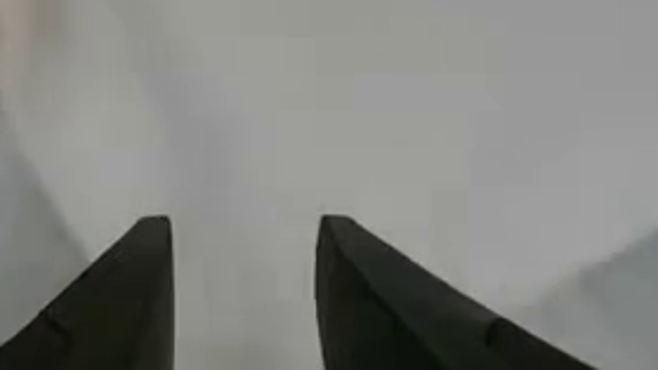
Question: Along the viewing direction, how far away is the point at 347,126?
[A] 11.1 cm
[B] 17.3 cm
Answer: [B]

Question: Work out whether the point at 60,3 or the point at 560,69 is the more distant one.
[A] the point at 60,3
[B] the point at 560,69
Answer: [B]

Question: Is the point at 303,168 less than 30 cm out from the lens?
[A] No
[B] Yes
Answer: [B]

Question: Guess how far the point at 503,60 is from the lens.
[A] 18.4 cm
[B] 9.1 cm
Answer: [A]

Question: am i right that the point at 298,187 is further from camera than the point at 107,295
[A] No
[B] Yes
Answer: [B]

